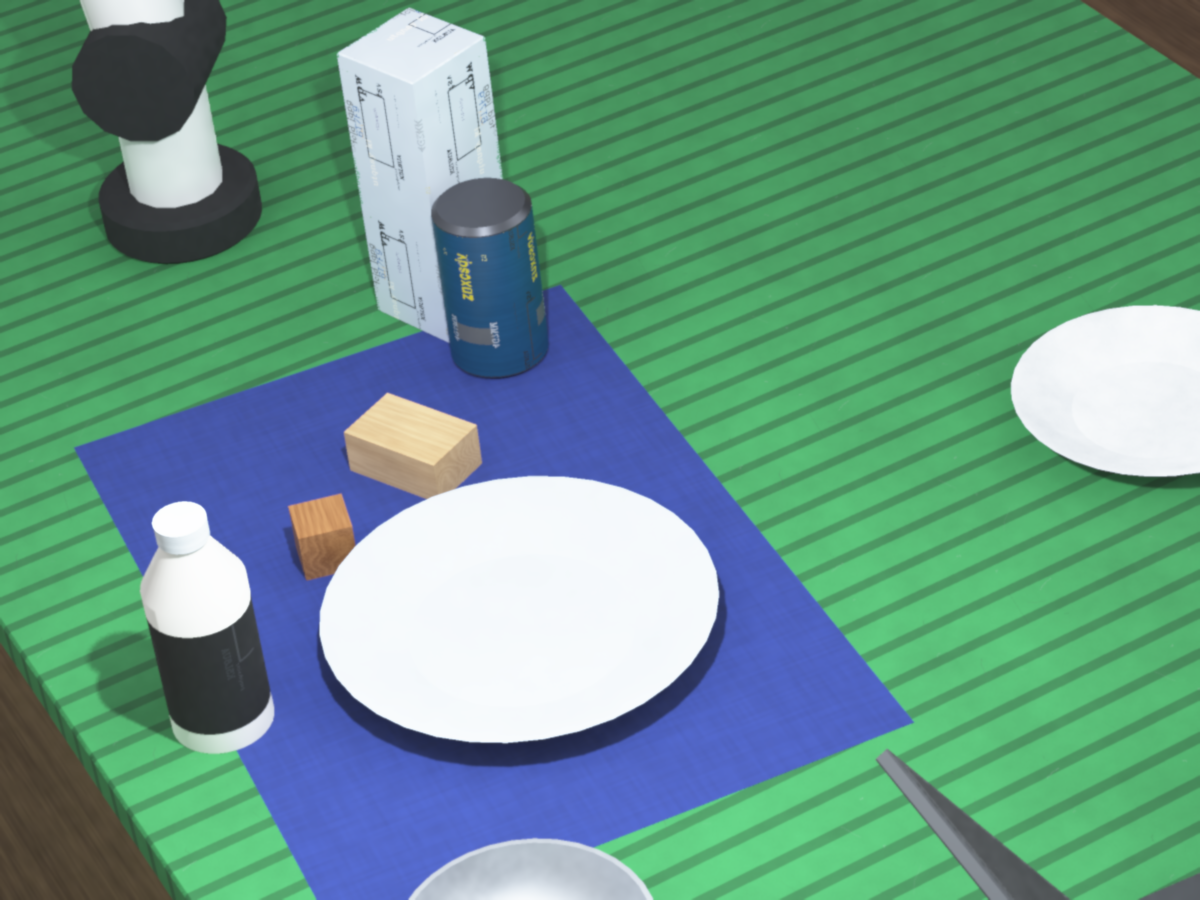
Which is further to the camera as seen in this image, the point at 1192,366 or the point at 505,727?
the point at 1192,366

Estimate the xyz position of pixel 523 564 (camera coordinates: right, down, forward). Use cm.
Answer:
(-4.7, 7.0, 192.5)

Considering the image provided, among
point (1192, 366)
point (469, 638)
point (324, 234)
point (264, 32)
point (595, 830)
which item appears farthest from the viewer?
point (264, 32)

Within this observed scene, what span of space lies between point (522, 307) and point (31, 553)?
13.96 inches

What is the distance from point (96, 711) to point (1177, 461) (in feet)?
2.227

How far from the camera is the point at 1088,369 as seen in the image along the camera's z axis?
2.026 metres

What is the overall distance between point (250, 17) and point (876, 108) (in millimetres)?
523

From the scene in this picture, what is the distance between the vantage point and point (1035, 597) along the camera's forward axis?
1.867 m

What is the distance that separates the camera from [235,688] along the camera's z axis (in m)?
1.797

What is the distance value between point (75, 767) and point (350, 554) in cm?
95.2

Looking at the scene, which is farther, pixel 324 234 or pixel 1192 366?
pixel 324 234

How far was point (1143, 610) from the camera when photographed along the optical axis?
6.069 feet

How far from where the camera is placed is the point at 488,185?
6.710 feet

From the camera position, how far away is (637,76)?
2.367 metres

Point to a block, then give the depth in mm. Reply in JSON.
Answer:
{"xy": [413, 447], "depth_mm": 1982}

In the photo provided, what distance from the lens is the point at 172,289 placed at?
2199mm

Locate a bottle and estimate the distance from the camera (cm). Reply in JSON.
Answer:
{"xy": [205, 636], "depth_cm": 176.7}

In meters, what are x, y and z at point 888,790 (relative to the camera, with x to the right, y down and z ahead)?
(0.162, 0.191, 1.751)

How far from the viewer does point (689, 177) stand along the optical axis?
225.3 centimetres
